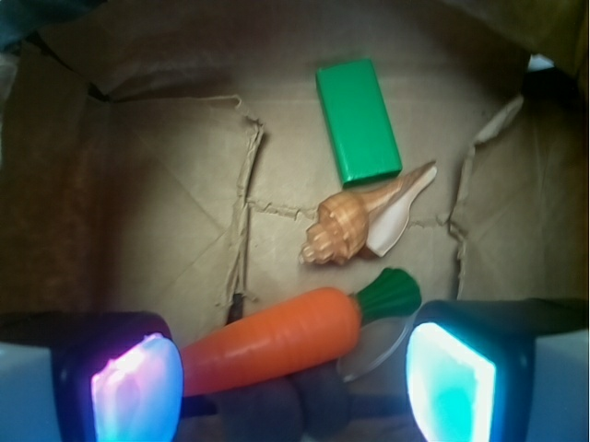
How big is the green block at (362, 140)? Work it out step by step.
Physical span: about 6.2 cm
Opposite edges: (343, 64), (373, 181)
Span in the image = sqrt((373 - 343)^2 + (181 - 64)^2) = 121 px
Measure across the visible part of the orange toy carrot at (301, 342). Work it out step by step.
Physical span: about 2.8 cm
Opposite edges: (287, 300), (310, 366)
Span in the image = sqrt((310 - 287)^2 + (366 - 300)^2) = 70 px
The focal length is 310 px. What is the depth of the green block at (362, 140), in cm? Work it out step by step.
Distance from the camera = focal length * physical span / span in the image = 310 * 6.2 / 121 = 15.9 cm
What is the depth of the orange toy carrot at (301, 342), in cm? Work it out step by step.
Distance from the camera = focal length * physical span / span in the image = 310 * 2.8 / 70 = 12.4 cm
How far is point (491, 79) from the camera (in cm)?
15.3
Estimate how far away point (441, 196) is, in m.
0.15
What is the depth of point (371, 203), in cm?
13.7
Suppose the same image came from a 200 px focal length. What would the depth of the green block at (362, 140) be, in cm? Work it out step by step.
Distance from the camera = focal length * physical span / span in the image = 200 * 6.2 / 121 = 10.2 cm
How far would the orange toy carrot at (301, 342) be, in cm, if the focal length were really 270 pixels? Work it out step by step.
Distance from the camera = focal length * physical span / span in the image = 270 * 2.8 / 70 = 10.8 cm
